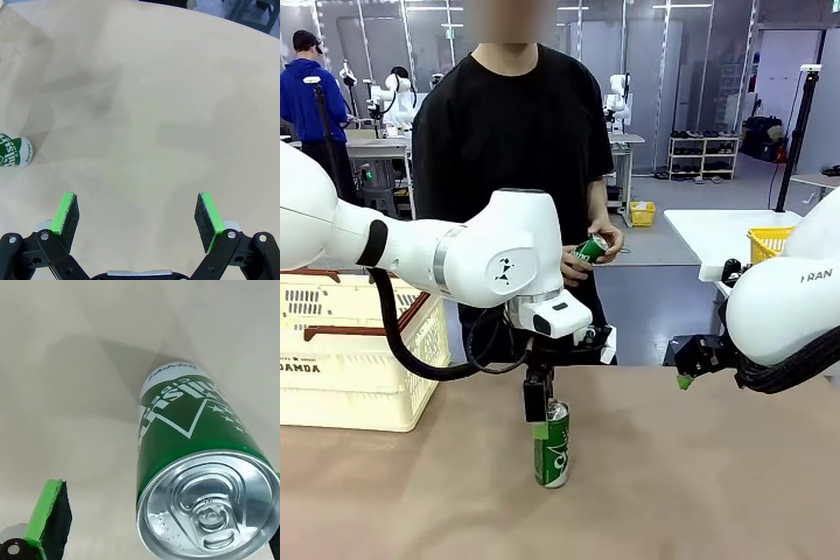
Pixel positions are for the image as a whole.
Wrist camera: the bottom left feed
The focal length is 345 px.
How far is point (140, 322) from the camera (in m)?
0.219
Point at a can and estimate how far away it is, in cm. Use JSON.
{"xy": [191, 440], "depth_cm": 11.2}
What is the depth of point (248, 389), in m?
0.240
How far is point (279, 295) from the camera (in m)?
0.221
